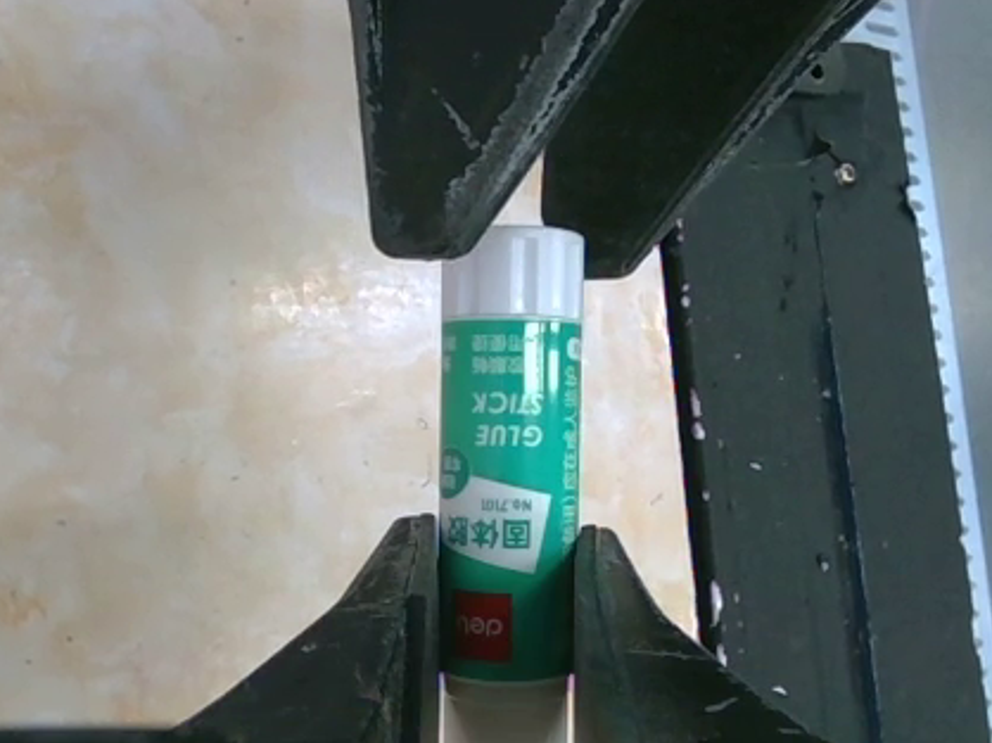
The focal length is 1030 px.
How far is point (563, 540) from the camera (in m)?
0.14
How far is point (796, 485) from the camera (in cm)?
36.7
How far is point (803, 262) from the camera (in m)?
0.38
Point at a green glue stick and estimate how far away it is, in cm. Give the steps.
Position in the image: (513, 281)
Endpoints: (439, 508), (577, 510)
Size in pixels = √((577 − 439)² + (510 − 508)²) = 138 px
Actual size ≈ 1.8 cm
Distance = focal length × actual size ÷ size in pixels = 1030 × 1.8 ÷ 138 = 13.4 cm
